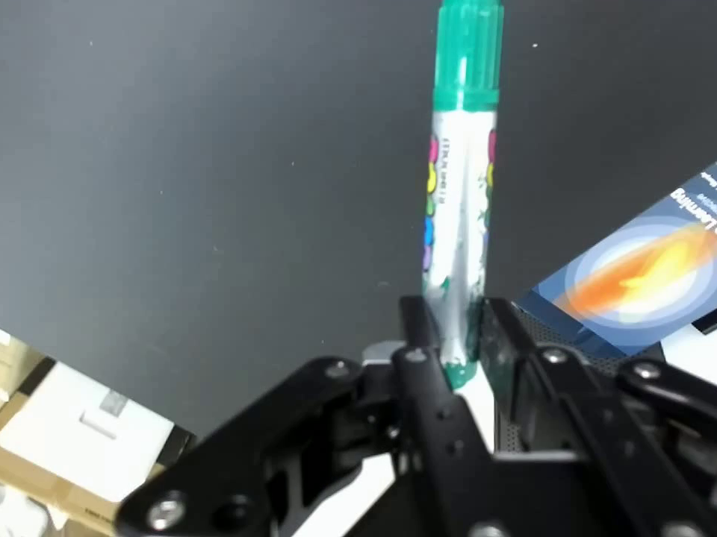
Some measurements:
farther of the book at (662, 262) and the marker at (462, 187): the book
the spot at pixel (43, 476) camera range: 155.8 centimeters
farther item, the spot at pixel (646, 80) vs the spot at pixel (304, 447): the spot at pixel (646, 80)
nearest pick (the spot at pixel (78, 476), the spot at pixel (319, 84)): the spot at pixel (319, 84)
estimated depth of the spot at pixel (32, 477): 153.3 centimeters
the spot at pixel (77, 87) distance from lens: 36.9 centimeters
